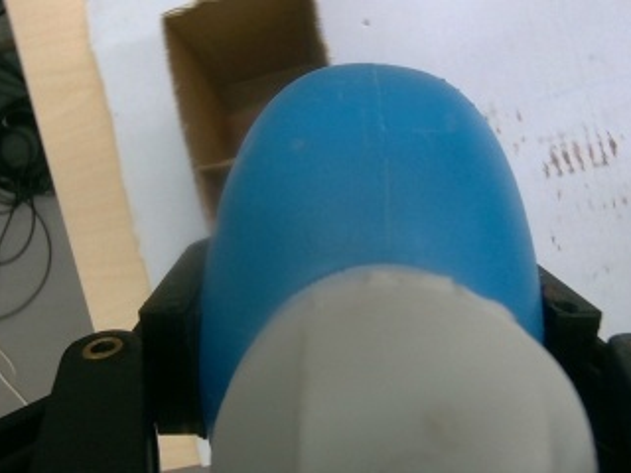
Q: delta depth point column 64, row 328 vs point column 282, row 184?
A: ~109.1 centimetres
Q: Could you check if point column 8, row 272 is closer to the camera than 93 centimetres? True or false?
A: false
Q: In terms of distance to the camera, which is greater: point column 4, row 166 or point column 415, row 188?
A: point column 4, row 166
